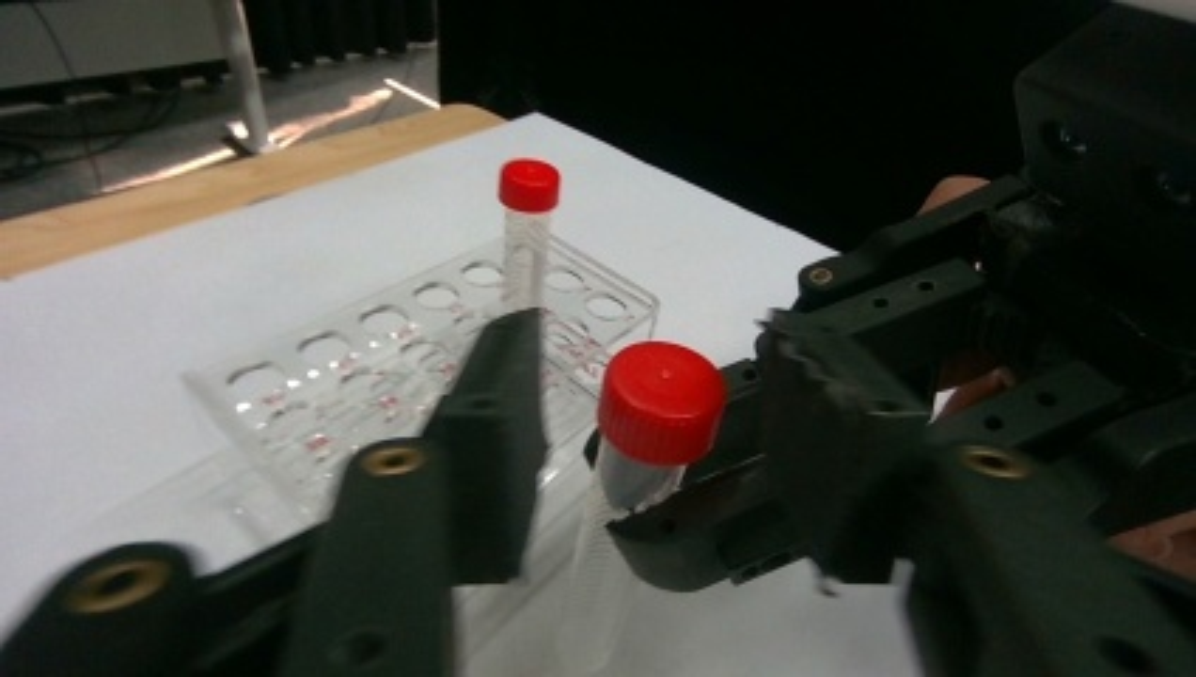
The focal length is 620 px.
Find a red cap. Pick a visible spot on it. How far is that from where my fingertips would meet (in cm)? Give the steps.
Where the fingertips would meet: at (650, 380), depth ≈ 11.4 cm
Red cap: at (661, 401), depth ≈ 10.0 cm
Ahead = object depth - fingertip depth = 10.0 - 11.4 = -1.4 cm
Right of the fingertips ≈ 0.1 cm
Down from the fingertips ≈ 0.3 cm
Total distance = √(ahead² + right² + down²) = √((-1.4)² + 0.1² + 0.3²) = 1.4 cm
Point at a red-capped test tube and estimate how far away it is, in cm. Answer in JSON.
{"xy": [528, 176], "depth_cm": 20.7}
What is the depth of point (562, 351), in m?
0.230
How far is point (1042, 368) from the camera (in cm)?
12.9
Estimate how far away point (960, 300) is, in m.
0.139
